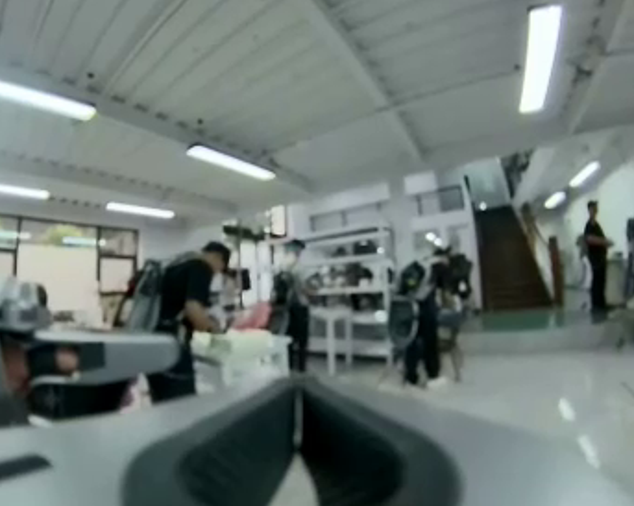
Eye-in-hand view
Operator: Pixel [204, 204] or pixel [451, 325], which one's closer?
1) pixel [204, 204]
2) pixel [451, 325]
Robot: 2
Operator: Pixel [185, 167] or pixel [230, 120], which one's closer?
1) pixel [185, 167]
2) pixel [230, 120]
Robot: 2
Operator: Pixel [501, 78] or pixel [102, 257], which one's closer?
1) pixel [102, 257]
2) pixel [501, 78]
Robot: 2
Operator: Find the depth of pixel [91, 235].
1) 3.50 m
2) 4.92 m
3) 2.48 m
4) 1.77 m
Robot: 2
